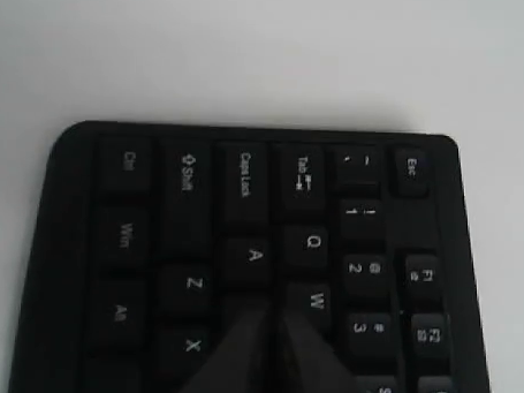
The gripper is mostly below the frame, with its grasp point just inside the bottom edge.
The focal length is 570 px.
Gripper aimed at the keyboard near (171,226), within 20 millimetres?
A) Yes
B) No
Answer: B
